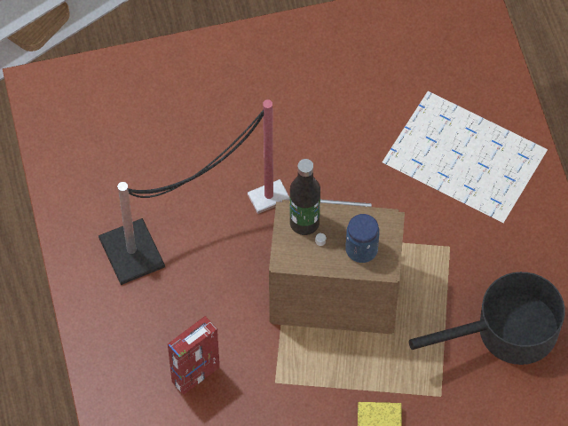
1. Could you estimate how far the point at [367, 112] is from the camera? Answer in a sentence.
The distance between the lens and the point at [367, 112] is 4.67 m.
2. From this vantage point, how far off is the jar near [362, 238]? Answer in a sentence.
Looking through the camera, the jar near [362, 238] is about 4.14 m away.
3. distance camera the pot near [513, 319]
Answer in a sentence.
The camera is separated from the pot near [513, 319] by 4.43 m.
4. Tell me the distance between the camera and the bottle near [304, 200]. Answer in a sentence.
Measured from the camera, the bottle near [304, 200] is 4.13 m away.
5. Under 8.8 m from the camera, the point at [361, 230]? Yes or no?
yes
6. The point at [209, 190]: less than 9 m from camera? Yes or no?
yes
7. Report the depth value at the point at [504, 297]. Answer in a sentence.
The range from the camera to the point at [504, 297] is 4.45 m.
